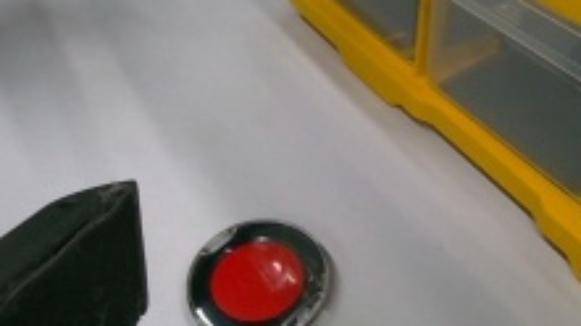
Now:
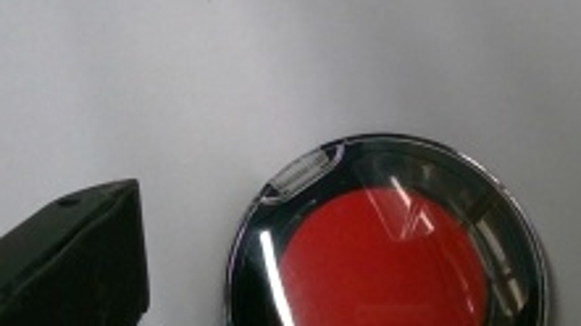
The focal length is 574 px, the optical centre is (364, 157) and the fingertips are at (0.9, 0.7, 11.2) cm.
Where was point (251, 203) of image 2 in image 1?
[195, 256]
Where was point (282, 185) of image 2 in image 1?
[209, 247]
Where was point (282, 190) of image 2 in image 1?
[210, 249]
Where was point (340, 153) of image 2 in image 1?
[234, 231]
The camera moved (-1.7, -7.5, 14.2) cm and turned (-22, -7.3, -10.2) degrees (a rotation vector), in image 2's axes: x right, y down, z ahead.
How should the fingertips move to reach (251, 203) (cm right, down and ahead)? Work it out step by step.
Match in image 1: (195, 256)
Lens distortion: small
Corrected for the turn = (195, 256) rotated by (22, 7.3, 10.2) degrees = (275, 9)
Parallax in y = 9 - 203 = -194 px
Pixels from centre = 9 - 157 = -148 px
Depth = (focal length · move down - pixels from centre · move ahead) / parallax = (574 · (-7.5) - (-148) · 14.2) / (-194) = (-4305 - (-2101.6)) / (-194) = -2203.4 / (-194) = 11.4 cm
Right of the camera = (x - centre x) · depth / focal length = (251 - 364) · 11.4 / 574 = -2.2 cm
Down from the camera = (y - centre y) · depth / focal length = (203 - 157) · 11.4 / 574 = 0.9 cm
Offset = (right, down, depth) - fingertips = (-2.2, 0.9, 11.4) - (0.9, 0.7, 11.2) = (-3.1, 0.2, 0.2) cm
Between the fingers? maybe
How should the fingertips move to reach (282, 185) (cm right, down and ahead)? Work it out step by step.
Match in image 1: (209, 247)
Lens distortion: small
Corrected for the turn = (209, 247) rotated by (22, 7.3, 10.2) degrees = (290, 2)
Parallax in y = 2 - 185 = -183 px
Pixels from centre = 2 - 157 = -155 px
Depth = (focal length · move down - pixels from centre · move ahead) / parallax = (574 · (-7.5) - (-155) · 14.2) / (-183) = (-4305 - (-2201)) / (-183) = -2104 / (-183) = 11.5 cm
Right of the camera = (x - centre x) · depth / focal length = (282 - 364) · 11.5 / 574 = -1.6 cm
Down from the camera = (y - centre y) · depth / focal length = (185 - 157) · 11.5 / 574 = 0.6 cm
Offset = (right, down, depth) - fingertips = (-1.6, 0.6, 11.5) - (0.9, 0.7, 11.2) = (-2.5, -0.1, 0.3) cm
Between the fingers? maybe
